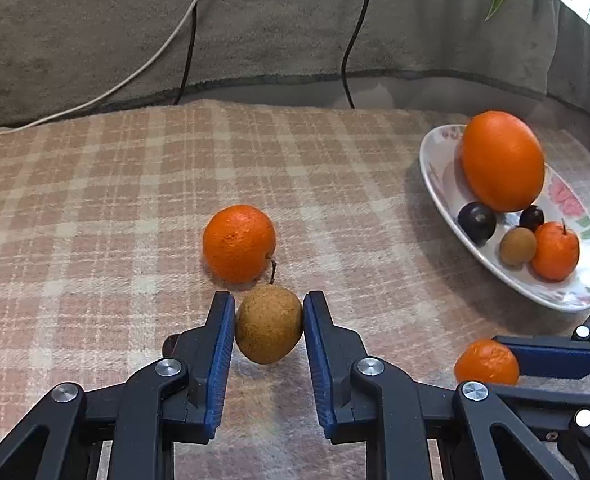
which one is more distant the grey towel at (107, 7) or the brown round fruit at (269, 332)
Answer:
the grey towel
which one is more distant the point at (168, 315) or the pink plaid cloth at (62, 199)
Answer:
the pink plaid cloth at (62, 199)
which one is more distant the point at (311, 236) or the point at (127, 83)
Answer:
the point at (127, 83)
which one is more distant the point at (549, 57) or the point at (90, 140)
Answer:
the point at (549, 57)
